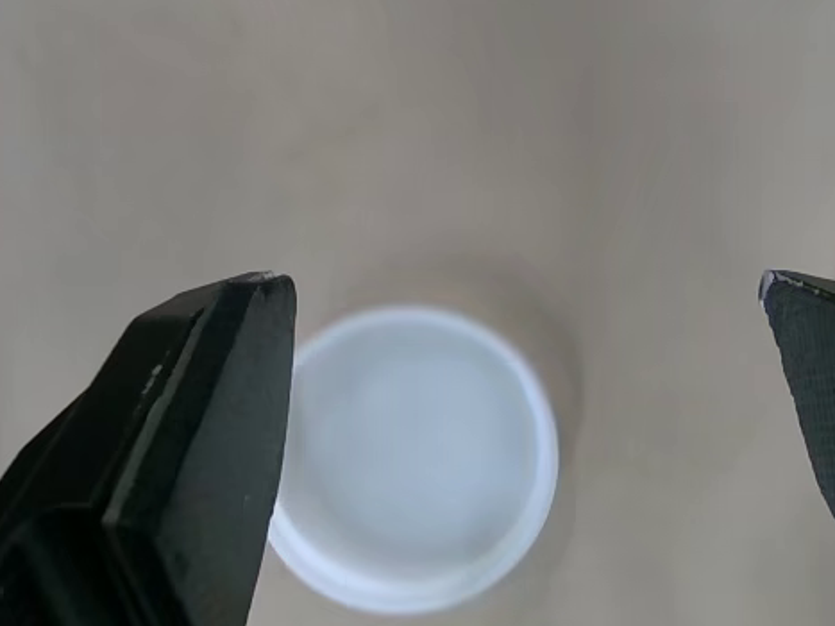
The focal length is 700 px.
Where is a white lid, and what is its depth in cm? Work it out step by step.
Location: (410, 460)
Opposite edges: (396, 615), (443, 311)
Span in pixels = √((443 - 396)² + (615 - 311)²) = 308 px
Actual span ≈ 6.7 cm
Depth = focal length · actual span / span in pixels = 700 · 6.7 / 308 = 15.2 cm
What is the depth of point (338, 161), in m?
0.151
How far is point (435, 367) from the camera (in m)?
0.152
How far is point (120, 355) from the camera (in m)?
0.067
